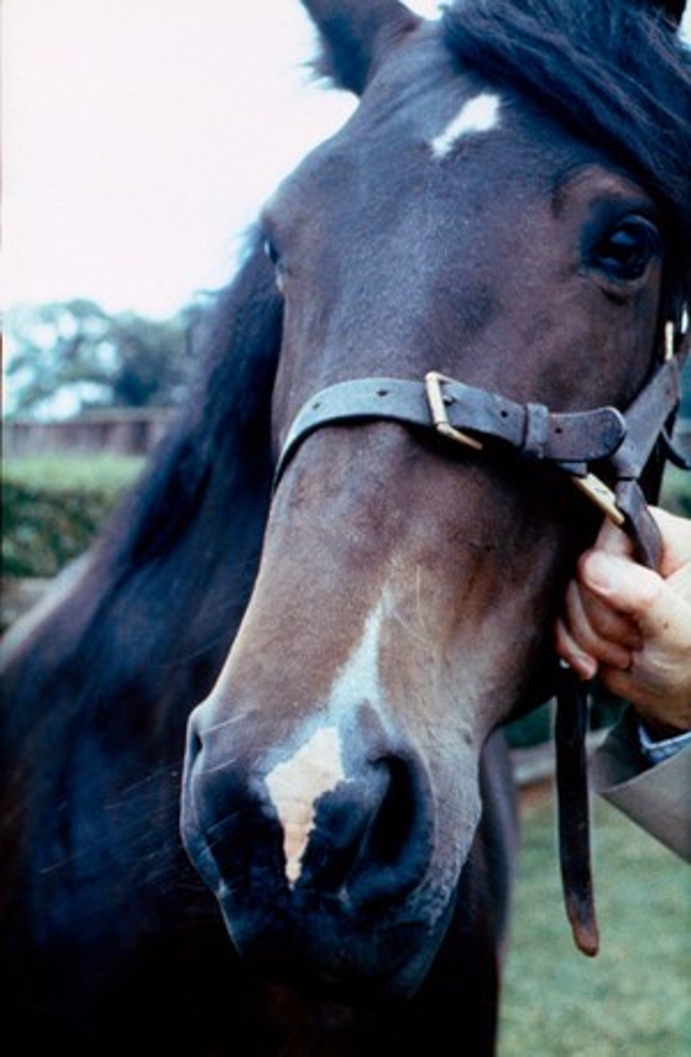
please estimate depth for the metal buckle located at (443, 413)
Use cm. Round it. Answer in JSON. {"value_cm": 81}
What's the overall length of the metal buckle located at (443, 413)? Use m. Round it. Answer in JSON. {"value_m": 0.04}
